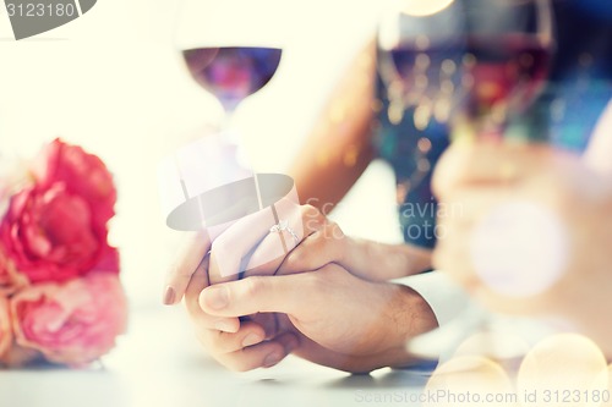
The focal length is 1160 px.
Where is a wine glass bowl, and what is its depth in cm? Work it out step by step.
Location: (233, 71)
Edge pixels: (190, 71), (276, 70)
Size in the image = sqrt((276 - 190)^2 + (71 - 70)^2) = 86 px
Physical size ≈ 6.7 cm
Depth = focal length * physical size / size in the image = 1160 * 6.7 / 86 = 90.4 cm
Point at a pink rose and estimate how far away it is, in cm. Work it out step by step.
Location: (71, 318)
Edge pixels: (14, 328), (126, 308)
Size in the image = sqrt((126 - 14)^2 + (328 - 308)^2) = 114 px
Physical size ≈ 8.9 cm
Depth = focal length * physical size / size in the image = 1160 * 8.9 / 114 = 90.6 cm
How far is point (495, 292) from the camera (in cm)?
92.0
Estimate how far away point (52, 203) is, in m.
0.899
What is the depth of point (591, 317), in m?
0.883
